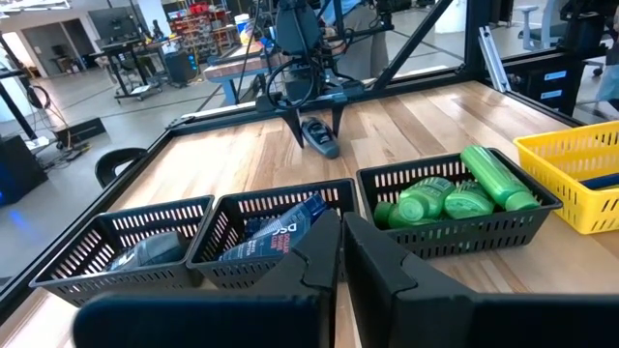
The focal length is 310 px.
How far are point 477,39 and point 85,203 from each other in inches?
117.71

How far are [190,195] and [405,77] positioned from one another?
0.580 meters

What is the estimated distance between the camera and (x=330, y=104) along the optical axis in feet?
1.782

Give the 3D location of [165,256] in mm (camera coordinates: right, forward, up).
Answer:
(-155, 332, -84)

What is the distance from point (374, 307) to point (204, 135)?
751 millimetres

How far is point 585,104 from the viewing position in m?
2.365

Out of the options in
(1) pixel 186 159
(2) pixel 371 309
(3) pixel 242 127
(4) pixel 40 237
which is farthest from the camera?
(4) pixel 40 237

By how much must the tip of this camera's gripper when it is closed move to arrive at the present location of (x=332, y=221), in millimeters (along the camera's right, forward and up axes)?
(-4, -13, 5)

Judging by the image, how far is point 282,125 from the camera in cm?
71.7

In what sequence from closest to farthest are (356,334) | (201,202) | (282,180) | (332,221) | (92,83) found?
(332,221) → (356,334) → (201,202) → (282,180) → (92,83)

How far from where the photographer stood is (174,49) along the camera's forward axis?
443.6 cm

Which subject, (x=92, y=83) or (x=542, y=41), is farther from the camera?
(x=92, y=83)

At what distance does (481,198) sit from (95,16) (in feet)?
16.522

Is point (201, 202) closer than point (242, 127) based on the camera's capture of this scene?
Yes

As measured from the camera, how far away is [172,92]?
5.182 metres

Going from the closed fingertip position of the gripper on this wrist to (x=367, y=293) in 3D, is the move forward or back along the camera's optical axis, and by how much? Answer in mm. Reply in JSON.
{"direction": "back", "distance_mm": 34}

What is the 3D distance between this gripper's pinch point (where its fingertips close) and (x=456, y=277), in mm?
217

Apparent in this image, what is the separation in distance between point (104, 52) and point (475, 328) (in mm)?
5185

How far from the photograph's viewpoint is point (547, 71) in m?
0.712

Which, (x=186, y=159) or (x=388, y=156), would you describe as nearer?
(x=388, y=156)

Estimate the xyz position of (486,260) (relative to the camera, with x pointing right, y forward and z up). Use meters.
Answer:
(0.161, 0.286, -0.076)

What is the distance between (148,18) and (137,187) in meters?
4.551

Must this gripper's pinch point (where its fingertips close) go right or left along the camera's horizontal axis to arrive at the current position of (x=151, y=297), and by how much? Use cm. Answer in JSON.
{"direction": "left", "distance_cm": 2.8}

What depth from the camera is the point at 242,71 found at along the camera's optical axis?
1764 mm

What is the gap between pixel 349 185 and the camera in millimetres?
349

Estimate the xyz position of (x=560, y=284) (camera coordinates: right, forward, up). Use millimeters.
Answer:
(203, 253, -87)

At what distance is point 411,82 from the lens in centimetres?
74.4
